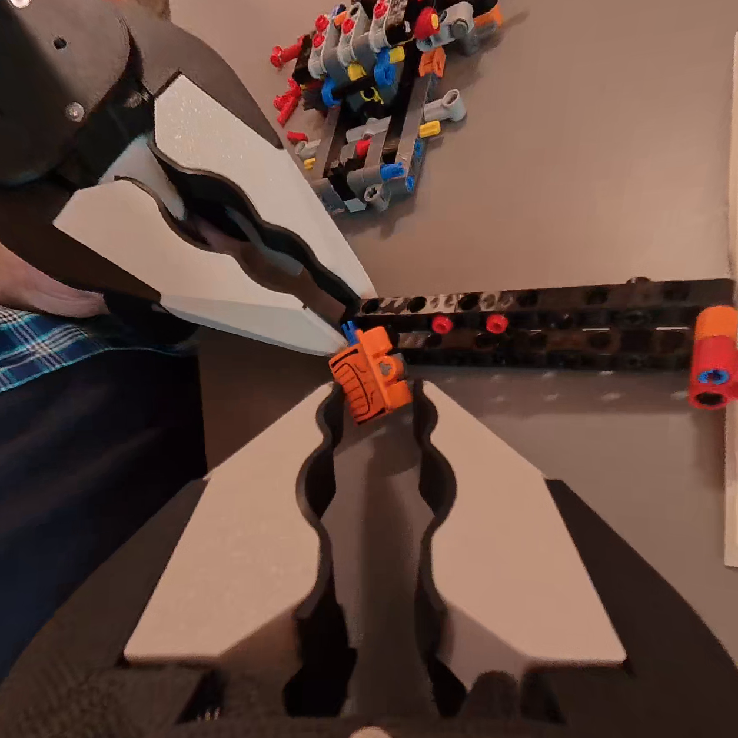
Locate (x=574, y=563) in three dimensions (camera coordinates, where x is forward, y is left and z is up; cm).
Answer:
(7.2, -3.3, -3.2)

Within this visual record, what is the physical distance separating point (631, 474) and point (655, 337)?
35 millimetres

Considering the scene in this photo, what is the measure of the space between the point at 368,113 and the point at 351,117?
0.02 meters

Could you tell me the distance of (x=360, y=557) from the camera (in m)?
0.15

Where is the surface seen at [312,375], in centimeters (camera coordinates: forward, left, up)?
(20.3, 2.3, -0.6)

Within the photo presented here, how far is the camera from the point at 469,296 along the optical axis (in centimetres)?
13.6

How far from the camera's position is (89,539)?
188 millimetres

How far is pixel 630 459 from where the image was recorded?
0.12 m

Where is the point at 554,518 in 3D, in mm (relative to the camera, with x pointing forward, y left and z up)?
(81, -34, -28)

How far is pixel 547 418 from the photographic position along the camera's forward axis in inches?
5.38

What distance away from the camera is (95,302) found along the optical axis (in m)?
0.23

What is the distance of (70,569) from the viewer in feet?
0.59

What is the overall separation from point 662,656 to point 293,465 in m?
0.07

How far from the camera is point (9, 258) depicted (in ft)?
0.71

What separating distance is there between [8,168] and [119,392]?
4.03 inches

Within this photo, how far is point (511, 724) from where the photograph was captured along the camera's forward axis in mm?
47
